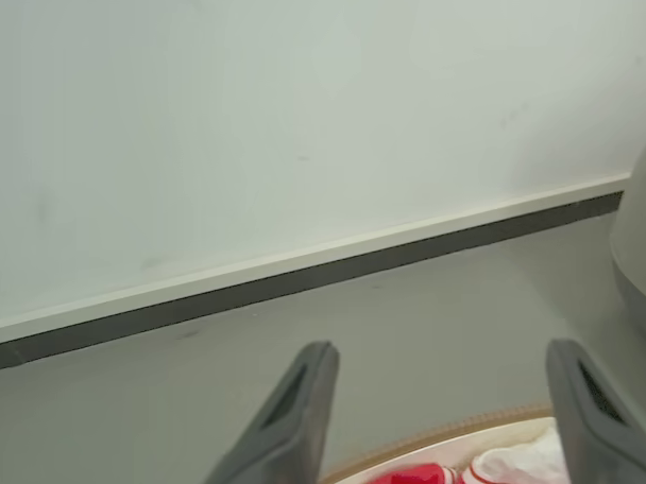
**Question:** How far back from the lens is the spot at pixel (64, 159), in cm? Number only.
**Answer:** 60.2

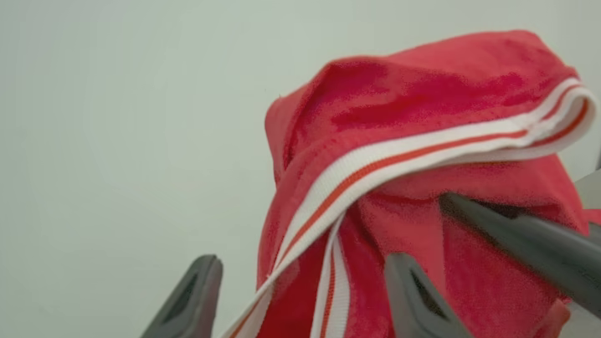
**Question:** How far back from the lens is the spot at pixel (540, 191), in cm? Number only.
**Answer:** 14.8

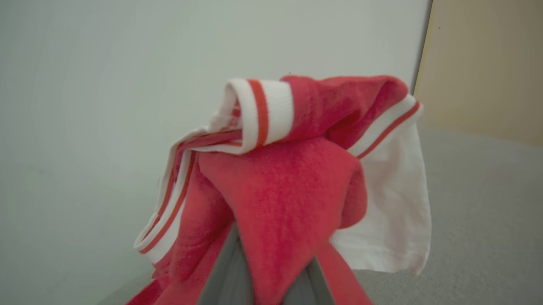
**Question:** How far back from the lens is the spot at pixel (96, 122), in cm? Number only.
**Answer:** 33.4

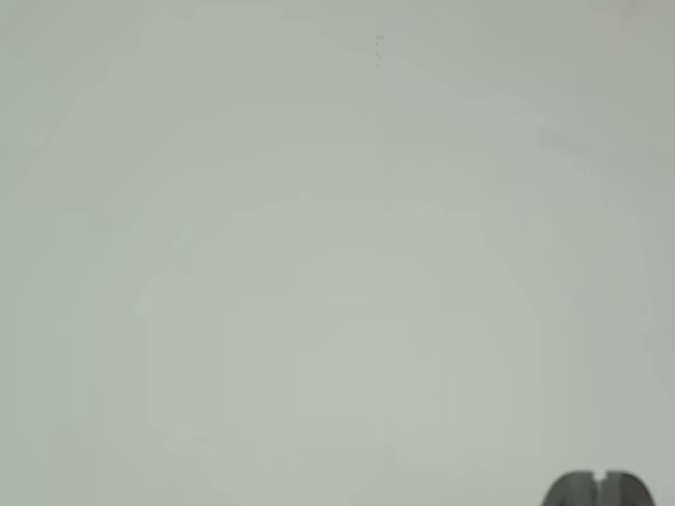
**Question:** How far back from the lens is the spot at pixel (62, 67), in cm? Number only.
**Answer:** 67.9

